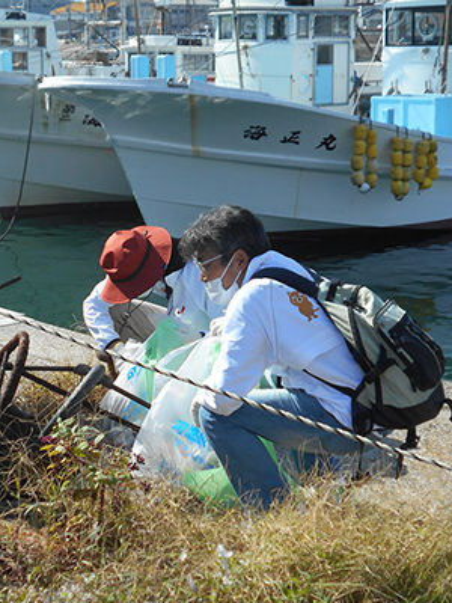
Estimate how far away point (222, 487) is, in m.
3.27
